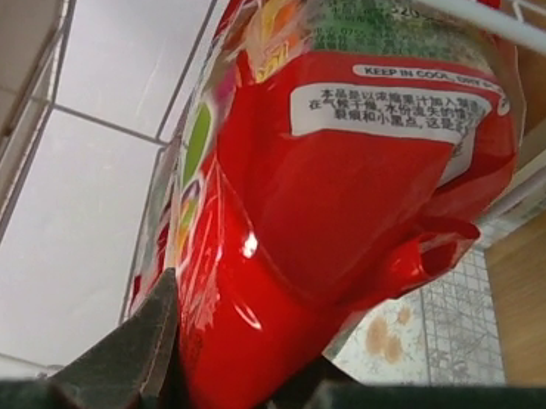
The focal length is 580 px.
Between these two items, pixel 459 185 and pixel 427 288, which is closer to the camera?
pixel 459 185

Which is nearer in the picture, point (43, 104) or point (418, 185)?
point (418, 185)

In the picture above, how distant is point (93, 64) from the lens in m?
0.668

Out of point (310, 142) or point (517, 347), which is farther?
point (517, 347)

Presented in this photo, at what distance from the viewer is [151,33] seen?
0.673m

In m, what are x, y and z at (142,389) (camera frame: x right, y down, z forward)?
(-0.016, 0.023, 0.072)

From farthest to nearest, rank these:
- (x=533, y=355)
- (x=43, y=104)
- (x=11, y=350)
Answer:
(x=11, y=350), (x=533, y=355), (x=43, y=104)

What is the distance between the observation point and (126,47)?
0.671 meters

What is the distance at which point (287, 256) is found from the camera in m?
0.074

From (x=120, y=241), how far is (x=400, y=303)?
0.352 m

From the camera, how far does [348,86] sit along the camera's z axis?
0.084 metres

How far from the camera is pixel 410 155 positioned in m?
0.079

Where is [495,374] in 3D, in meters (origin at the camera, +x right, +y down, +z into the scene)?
(0.183, 0.141, 0.498)

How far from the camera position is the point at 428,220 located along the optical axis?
82 mm

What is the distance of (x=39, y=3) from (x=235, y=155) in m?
0.232

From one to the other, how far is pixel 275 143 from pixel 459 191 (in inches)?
1.09

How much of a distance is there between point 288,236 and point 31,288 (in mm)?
735

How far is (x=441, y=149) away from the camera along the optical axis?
8.0 cm

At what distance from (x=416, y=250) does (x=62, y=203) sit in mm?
690

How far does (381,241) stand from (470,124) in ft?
0.076

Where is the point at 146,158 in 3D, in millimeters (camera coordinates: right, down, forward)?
(-158, -57, 714)

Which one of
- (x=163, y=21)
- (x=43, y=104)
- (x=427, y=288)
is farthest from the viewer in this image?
(x=163, y=21)

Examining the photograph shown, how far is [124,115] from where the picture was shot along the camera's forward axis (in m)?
0.693
